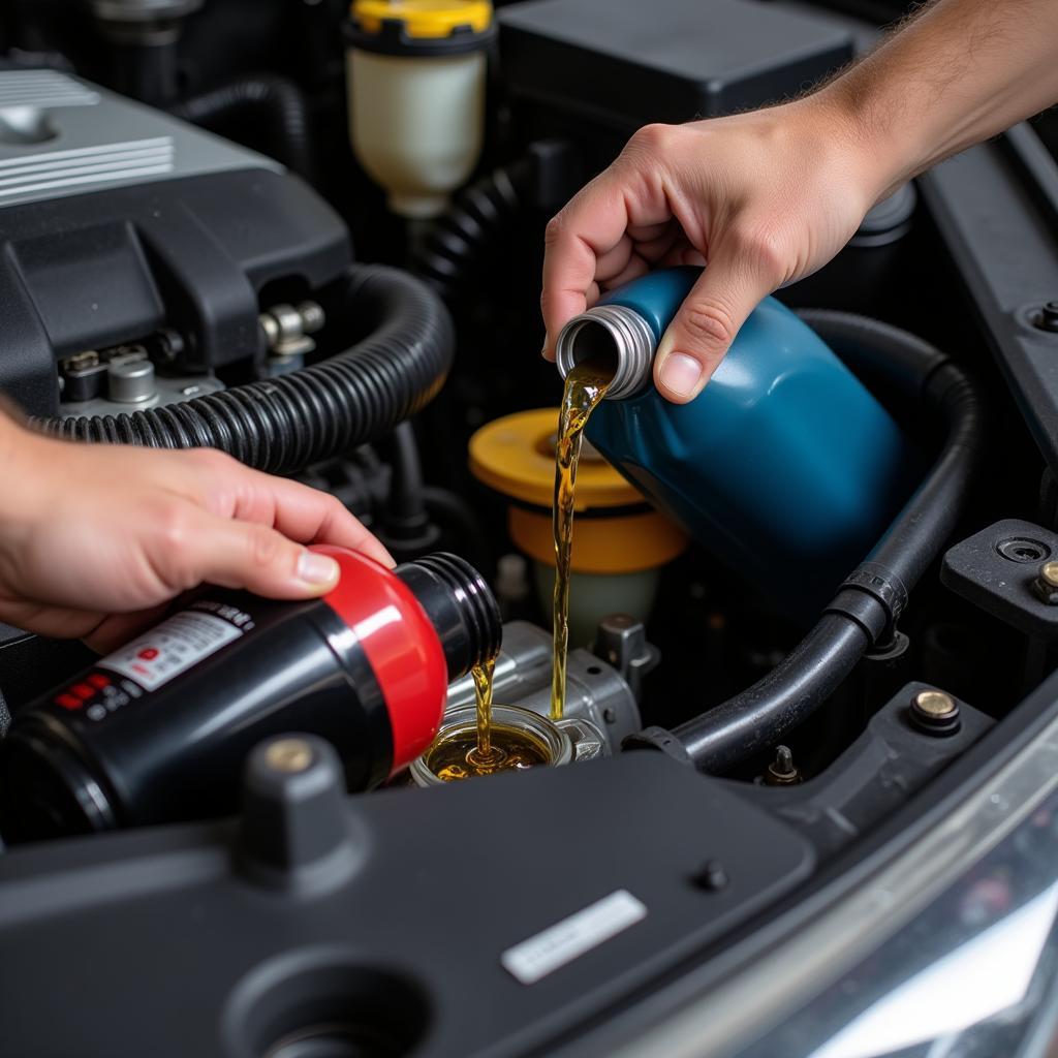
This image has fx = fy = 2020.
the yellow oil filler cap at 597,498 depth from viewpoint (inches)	30.8
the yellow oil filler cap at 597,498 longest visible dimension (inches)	3.6
